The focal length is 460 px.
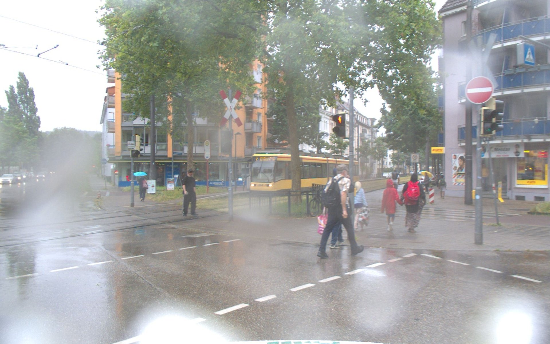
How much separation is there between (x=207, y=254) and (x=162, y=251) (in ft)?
3.83

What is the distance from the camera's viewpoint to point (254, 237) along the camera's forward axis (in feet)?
39.3

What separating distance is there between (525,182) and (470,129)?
20207 millimetres

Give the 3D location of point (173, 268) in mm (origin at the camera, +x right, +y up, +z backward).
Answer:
(-1844, -1649, -8065)

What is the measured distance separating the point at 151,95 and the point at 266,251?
23953 millimetres

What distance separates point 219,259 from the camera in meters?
8.74

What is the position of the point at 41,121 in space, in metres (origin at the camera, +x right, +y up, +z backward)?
(-16.43, 3.11, -32.01)

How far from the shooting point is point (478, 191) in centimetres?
3001

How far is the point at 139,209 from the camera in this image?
2354 cm

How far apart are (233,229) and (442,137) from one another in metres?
6.42

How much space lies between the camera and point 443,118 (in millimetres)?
10905

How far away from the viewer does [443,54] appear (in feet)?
35.0

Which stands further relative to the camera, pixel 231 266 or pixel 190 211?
pixel 190 211

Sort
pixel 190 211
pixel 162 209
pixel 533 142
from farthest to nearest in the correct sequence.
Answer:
pixel 533 142 → pixel 162 209 → pixel 190 211

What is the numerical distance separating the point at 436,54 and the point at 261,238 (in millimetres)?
5932

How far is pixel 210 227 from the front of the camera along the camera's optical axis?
567 inches

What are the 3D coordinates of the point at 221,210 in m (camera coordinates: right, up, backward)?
(-2.64, -1.78, -21.09)

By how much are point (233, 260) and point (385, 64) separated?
39.0ft

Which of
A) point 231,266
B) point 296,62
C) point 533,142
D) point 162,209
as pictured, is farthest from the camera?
point 533,142

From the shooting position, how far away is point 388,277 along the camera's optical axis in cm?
1283

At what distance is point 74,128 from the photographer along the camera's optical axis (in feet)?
108

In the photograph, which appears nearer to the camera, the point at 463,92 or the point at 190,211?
the point at 463,92

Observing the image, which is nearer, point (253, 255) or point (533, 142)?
point (253, 255)
